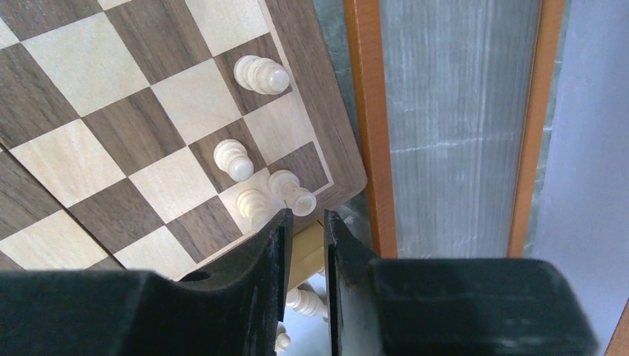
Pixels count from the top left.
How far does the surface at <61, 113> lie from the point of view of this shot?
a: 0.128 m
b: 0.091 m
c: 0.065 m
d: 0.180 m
a
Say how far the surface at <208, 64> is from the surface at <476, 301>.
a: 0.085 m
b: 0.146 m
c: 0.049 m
b
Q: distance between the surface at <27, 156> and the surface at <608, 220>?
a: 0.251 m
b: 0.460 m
b
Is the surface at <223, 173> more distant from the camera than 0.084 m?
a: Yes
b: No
a
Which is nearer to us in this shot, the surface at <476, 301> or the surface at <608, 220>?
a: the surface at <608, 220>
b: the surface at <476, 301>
b
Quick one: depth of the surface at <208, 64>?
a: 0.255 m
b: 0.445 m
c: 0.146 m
c
